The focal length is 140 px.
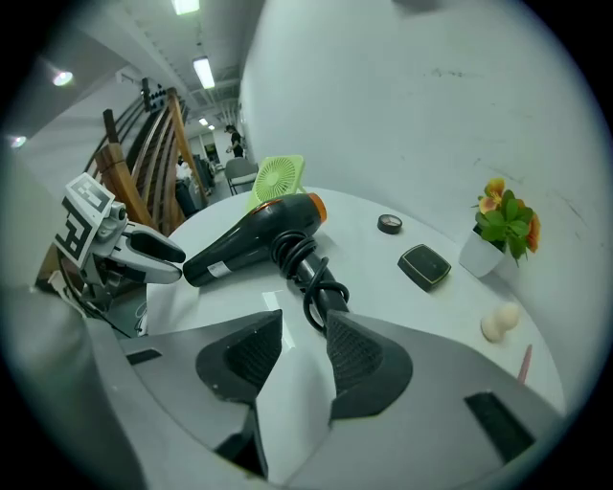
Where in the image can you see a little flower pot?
(498, 234)

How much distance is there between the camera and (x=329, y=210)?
371 millimetres

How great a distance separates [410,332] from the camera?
58 millimetres

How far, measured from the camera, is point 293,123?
2.231 feet

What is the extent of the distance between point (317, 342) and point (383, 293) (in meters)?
0.108

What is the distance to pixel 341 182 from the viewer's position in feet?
1.692

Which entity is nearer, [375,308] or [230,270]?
[375,308]

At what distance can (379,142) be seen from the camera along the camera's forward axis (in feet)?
1.005

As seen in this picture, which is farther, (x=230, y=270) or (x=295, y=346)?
(x=230, y=270)

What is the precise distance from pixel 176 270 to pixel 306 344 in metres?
0.200

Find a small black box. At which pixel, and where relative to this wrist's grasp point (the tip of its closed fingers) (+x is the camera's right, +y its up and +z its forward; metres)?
(424, 265), offset (0.183, 0.016, 0.070)

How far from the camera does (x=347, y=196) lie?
0.430m

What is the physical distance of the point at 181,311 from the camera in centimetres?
17.2

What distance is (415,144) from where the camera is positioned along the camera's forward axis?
22.9 cm

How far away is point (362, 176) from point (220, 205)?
0.508 meters

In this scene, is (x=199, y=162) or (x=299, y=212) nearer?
(x=299, y=212)

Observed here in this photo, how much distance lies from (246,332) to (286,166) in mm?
329

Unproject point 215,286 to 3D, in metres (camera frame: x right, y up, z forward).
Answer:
(-0.147, -0.076, 0.208)

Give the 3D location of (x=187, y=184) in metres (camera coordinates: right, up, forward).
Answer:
(-1.936, 0.919, 1.884)
